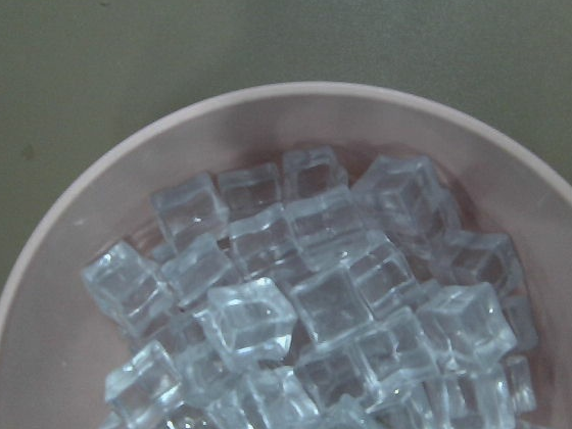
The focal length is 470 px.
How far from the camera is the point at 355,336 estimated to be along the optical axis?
0.166 meters

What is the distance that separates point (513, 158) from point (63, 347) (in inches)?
6.55

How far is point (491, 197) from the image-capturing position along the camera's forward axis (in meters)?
0.158

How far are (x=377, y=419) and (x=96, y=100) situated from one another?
0.200 metres

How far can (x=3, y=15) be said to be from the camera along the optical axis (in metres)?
0.250

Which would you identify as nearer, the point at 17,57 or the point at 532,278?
the point at 532,278

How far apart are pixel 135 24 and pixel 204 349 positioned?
0.549 feet

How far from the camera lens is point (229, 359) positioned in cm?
16.9

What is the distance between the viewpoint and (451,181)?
0.544 ft

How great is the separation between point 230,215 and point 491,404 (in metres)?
0.115

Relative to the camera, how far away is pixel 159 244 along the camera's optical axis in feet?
0.608

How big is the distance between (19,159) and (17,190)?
0.052 ft

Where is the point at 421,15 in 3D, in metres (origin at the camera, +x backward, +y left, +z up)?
(-0.225, -0.065, 0.095)

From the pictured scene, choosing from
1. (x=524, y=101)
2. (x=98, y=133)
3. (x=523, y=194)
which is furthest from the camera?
(x=98, y=133)

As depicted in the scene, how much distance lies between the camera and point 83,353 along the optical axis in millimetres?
185

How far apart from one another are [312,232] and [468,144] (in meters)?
0.062

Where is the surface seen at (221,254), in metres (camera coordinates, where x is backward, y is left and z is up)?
(-0.177, 0.024, -0.015)

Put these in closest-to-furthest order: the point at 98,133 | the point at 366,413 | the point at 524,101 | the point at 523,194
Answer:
1. the point at 523,194
2. the point at 366,413
3. the point at 524,101
4. the point at 98,133

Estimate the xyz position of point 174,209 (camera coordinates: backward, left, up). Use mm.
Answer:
(-176, 41, 2)

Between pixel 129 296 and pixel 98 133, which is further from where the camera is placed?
pixel 98 133

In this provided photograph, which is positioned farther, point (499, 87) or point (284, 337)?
point (499, 87)

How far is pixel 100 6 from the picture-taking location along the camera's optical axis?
0.799 ft

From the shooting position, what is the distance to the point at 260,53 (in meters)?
0.234
